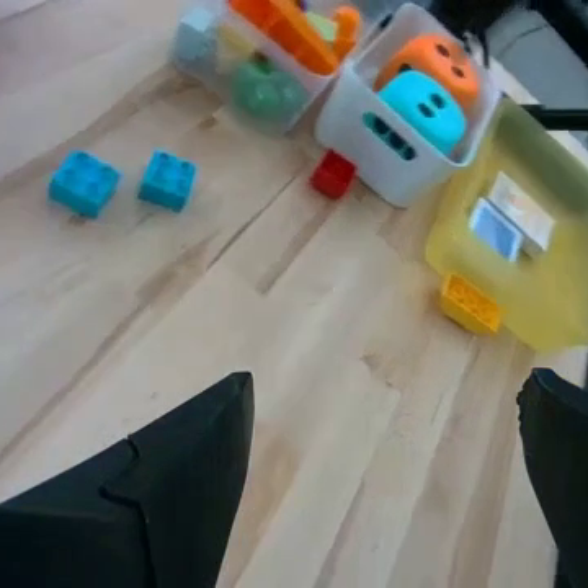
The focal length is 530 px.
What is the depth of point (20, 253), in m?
0.315
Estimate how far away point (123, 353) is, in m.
0.322
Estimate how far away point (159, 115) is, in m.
0.417
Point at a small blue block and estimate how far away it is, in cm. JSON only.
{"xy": [84, 182], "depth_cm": 33.5}
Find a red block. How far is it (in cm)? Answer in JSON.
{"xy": [335, 172], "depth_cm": 46.5}
